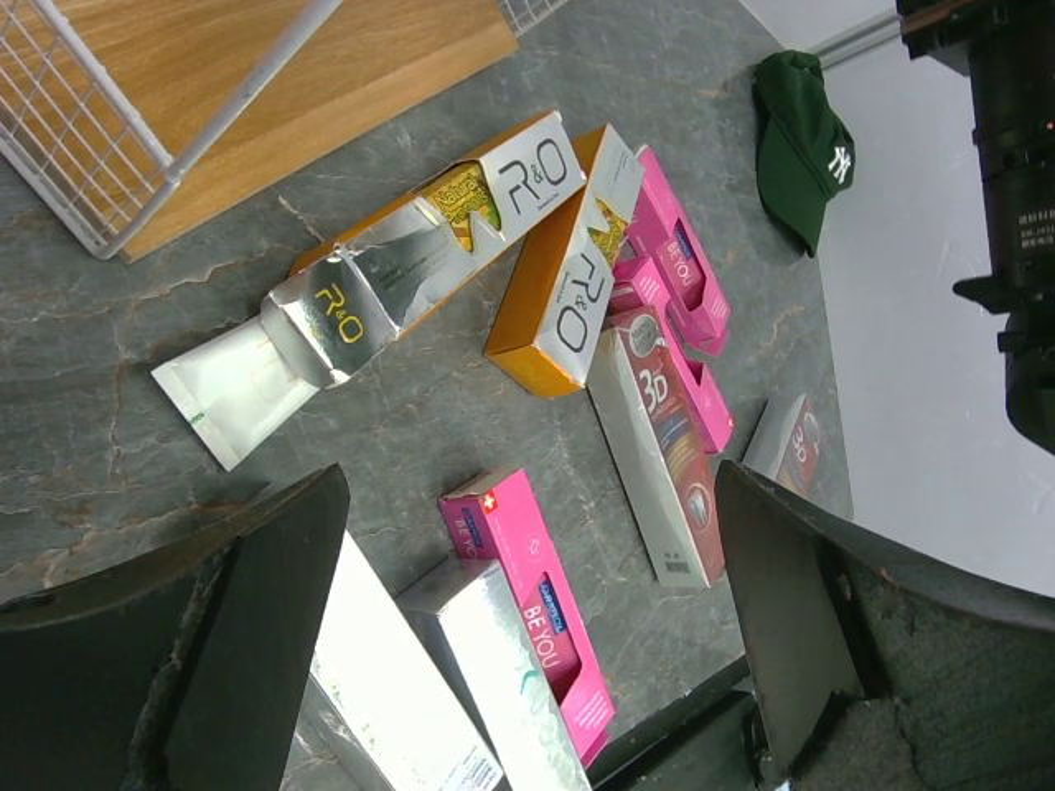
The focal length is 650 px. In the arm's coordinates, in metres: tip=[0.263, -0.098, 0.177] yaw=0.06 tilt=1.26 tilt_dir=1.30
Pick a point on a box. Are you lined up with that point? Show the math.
Box: pixel (551, 317)
Spot straight below the gripper: (239, 512)
Offset right in the picture ~ 0.144 m
Offset up in the picture ~ 0.113 m
Picture right, in the arm's axes = (cos(yaw), sin(yaw)) = (cos(0.06), sin(0.06)) = (0.998, 0.060)
Picture up, in the arm's axes = (-sin(yaw), cos(yaw)) = (-0.060, 0.998)
Move = offset right * picture right + offset up * picture up = 0.144 * (0.998, 0.060) + 0.113 * (-0.060, 0.998) = (0.137, 0.121) m
New position = tip + move = (0.263, -0.098) + (0.137, 0.121) = (0.400, 0.023) m
Distance to move = sqrt(0.137**2 + 0.121**2) = 0.183 m
Lined up (within 0.02 m)? 0.183 >= 0.02, so no
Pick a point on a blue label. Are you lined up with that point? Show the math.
Blue label: pixel (548, 592)
Spot straight below the gripper: (239, 512)
Offset right in the picture ~ 0.157 m
Offset up in the picture ~ -0.036 m
Picture right, in the arm's axes = (cos(yaw), sin(yaw)) = (cos(0.06), sin(0.06)) = (0.998, 0.060)
Picture up, in the arm's axes = (-sin(yaw), cos(yaw)) = (-0.060, 0.998)
Move = offset right * picture right + offset up * picture up = 0.157 * (0.998, 0.060) + (-0.036) * (-0.060, 0.998) = (0.159, -0.027) m
New position = tip + move = (0.263, -0.098) + (0.159, -0.027) = (0.422, -0.125) m
Distance to move = sqrt(0.159**2 + (-0.027)**2) = 0.161 m
Lined up (within 0.02 m)? 0.161 >= 0.02, so no
